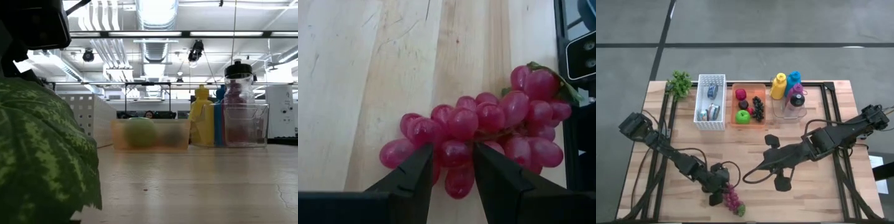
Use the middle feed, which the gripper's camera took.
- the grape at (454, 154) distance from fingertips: 0.2 inches.
